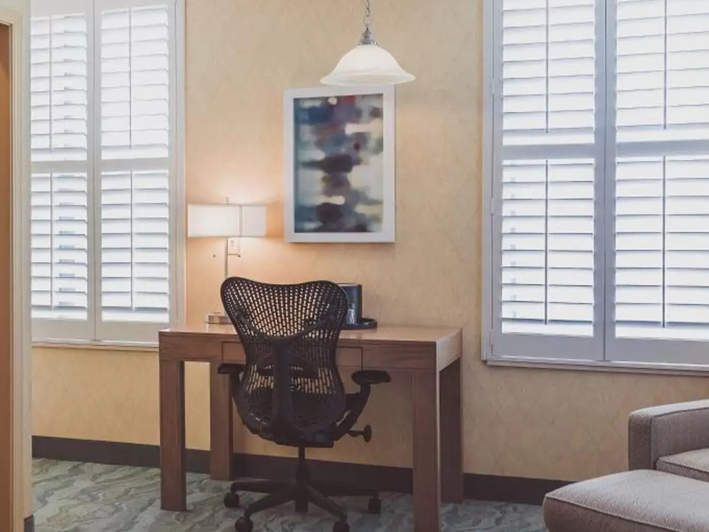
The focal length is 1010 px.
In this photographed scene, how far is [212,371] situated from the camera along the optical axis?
5.08 metres

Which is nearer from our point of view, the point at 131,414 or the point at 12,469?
the point at 12,469

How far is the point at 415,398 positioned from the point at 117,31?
2.56 metres

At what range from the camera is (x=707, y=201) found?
14.7 ft

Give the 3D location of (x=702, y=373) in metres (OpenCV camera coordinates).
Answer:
(1.49, 0.46, 4.54)

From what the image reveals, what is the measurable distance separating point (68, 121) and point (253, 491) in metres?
2.23

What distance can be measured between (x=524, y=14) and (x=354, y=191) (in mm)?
1140

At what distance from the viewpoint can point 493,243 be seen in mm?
4756

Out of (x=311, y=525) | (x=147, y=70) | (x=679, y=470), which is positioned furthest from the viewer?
(x=147, y=70)

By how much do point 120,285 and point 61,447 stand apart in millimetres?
988

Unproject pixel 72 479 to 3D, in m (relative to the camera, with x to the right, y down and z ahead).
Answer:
(-1.44, 1.09, 5.03)

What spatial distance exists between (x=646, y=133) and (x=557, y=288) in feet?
2.57

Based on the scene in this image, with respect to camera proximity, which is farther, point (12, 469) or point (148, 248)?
point (148, 248)

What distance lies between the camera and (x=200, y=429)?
207 inches

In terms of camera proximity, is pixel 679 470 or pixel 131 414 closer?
pixel 679 470

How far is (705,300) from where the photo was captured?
14.7ft

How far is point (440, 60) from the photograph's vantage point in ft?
15.9

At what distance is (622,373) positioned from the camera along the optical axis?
464 cm

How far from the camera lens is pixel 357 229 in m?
4.97

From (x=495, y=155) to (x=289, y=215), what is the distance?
1.05 metres

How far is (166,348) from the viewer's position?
4527 millimetres

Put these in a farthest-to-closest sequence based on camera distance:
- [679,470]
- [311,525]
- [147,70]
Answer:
[147,70], [311,525], [679,470]

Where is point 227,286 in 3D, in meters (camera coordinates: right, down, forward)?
(-0.53, 0.09, 4.18)
